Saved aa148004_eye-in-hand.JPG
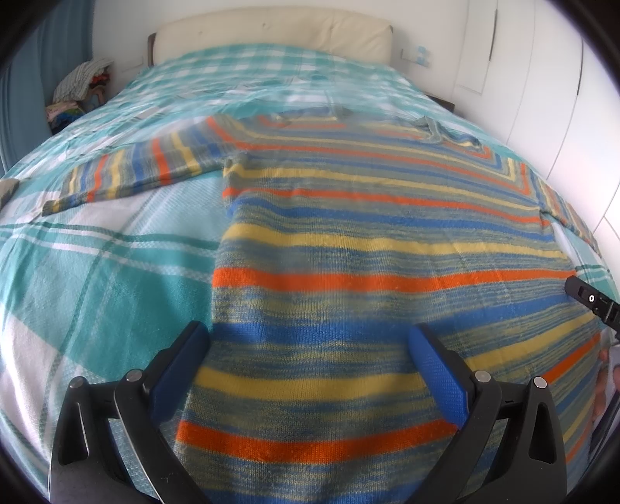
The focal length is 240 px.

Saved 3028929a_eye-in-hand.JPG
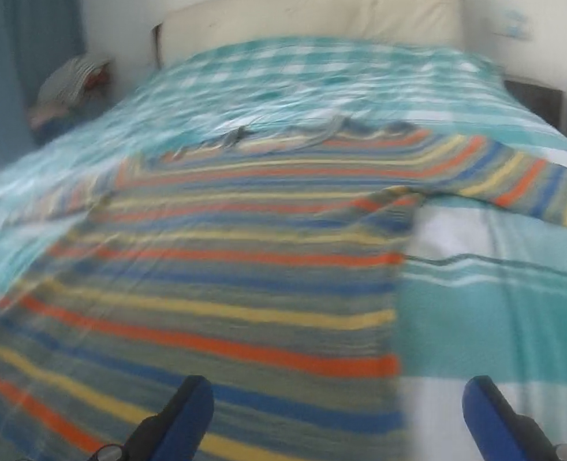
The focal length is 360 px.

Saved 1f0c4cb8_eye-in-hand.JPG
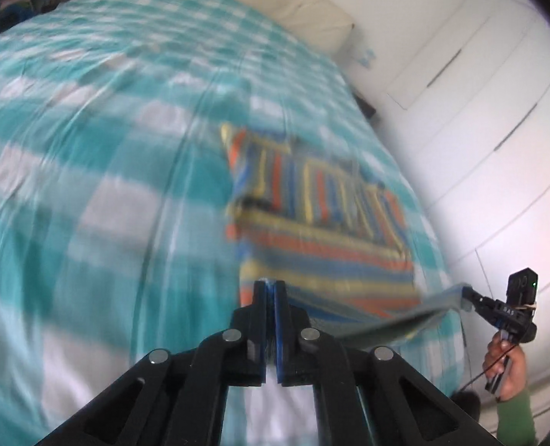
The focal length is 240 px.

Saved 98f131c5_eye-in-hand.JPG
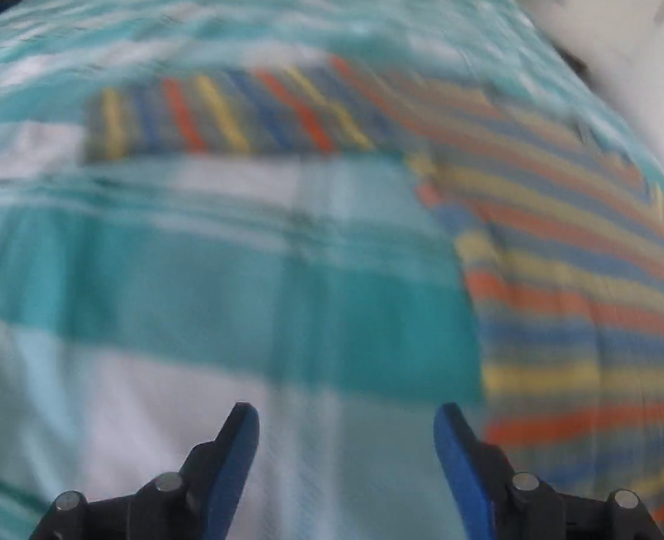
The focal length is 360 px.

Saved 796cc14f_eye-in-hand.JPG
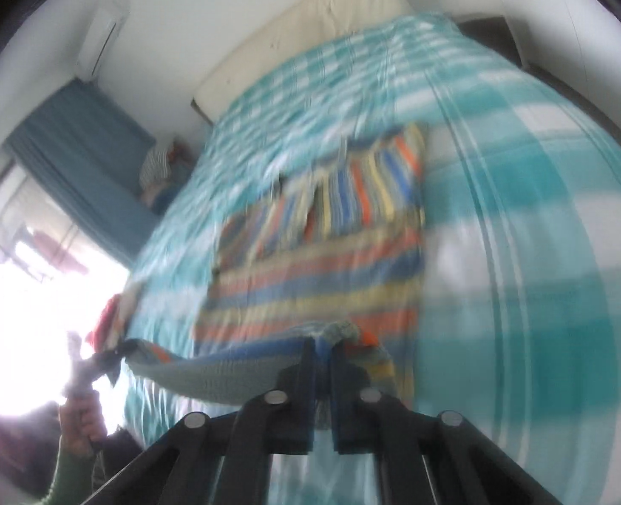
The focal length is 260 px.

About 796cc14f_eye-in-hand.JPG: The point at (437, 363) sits 6.1 inches from the camera.
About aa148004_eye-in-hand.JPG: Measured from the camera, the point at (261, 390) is 3.1 inches away.
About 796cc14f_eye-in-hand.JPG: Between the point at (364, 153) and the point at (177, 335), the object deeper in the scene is the point at (177, 335).
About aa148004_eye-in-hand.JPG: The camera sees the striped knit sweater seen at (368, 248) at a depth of 5.2 inches.
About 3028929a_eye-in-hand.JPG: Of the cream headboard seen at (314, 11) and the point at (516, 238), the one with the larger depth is the cream headboard seen at (314, 11).
